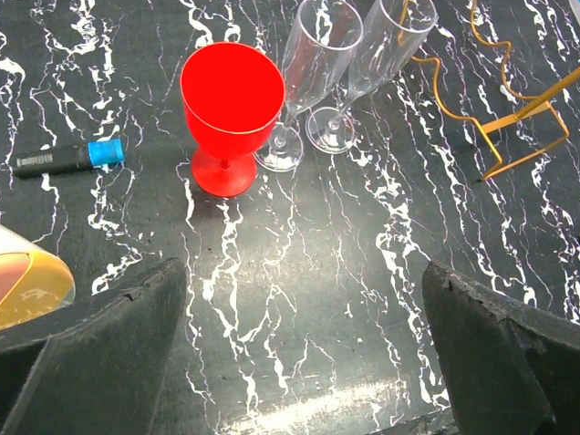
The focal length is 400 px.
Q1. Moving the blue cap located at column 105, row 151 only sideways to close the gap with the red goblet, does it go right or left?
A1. right

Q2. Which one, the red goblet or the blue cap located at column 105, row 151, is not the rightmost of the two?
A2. the blue cap

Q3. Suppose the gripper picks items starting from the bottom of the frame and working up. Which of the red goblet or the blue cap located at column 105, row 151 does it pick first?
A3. the blue cap

